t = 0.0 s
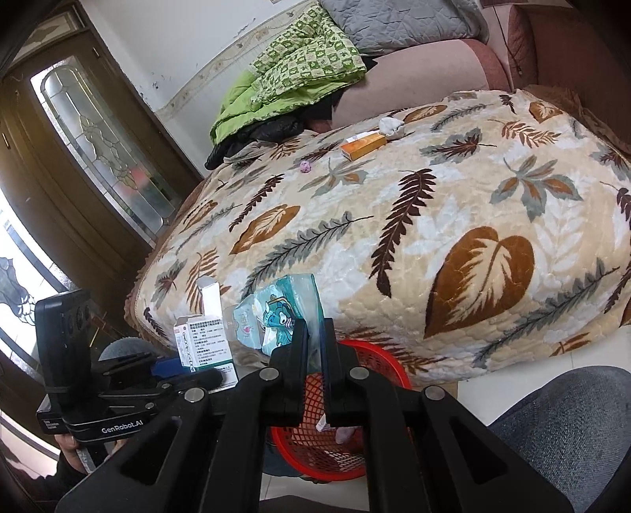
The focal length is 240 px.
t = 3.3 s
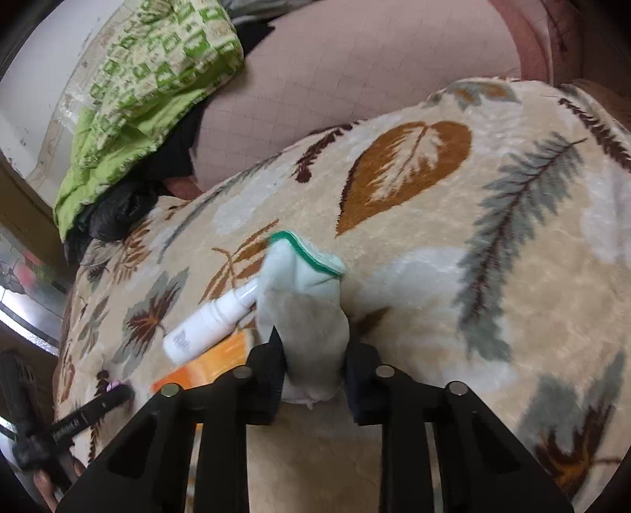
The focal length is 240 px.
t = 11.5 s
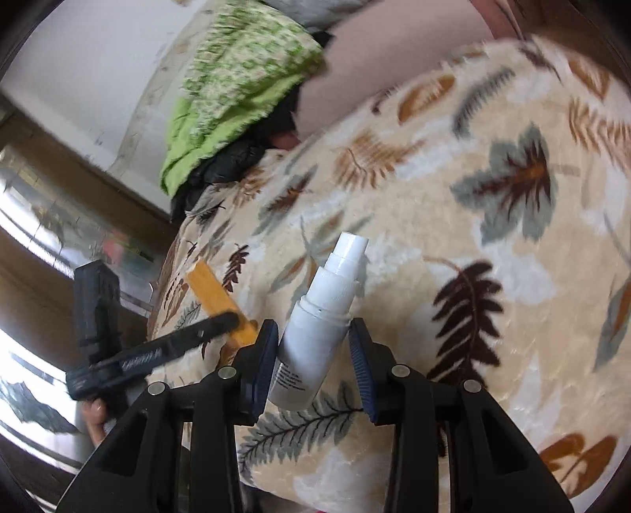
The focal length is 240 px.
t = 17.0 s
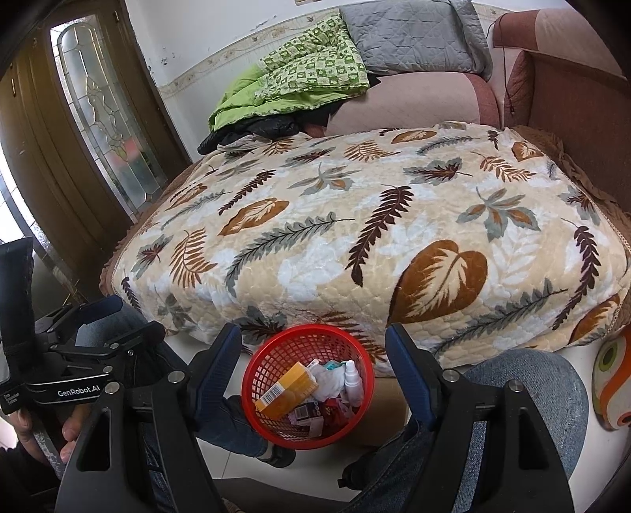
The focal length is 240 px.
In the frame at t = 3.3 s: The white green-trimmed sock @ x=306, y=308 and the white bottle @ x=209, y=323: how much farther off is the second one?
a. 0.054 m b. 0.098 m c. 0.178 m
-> a
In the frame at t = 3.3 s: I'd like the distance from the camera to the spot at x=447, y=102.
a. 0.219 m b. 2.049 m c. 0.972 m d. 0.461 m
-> a
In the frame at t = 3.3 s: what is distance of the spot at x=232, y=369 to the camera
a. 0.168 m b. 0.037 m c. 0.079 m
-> c
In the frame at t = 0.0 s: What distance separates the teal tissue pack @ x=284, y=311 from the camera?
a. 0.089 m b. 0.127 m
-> b
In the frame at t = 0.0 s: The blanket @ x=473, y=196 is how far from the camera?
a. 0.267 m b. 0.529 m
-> a
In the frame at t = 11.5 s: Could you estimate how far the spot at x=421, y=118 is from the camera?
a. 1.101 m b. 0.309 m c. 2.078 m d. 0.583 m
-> b
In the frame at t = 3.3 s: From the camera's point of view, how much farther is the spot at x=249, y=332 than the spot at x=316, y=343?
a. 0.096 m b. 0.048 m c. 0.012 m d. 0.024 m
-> b
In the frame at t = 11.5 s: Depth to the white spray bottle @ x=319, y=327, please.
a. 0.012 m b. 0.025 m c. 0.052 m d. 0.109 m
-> d
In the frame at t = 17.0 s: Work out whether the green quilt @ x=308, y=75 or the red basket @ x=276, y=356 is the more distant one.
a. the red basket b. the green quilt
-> b
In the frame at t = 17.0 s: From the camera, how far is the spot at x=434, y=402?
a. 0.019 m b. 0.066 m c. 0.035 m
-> b
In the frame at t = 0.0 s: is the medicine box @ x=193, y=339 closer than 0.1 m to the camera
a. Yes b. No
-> b
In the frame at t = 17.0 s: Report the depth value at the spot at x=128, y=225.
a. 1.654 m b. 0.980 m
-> b
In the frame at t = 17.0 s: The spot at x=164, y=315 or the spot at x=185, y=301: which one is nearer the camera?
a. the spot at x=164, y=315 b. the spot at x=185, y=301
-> b
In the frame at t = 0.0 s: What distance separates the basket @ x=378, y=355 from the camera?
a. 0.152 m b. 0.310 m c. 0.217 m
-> b
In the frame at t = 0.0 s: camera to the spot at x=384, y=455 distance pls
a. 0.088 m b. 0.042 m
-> b
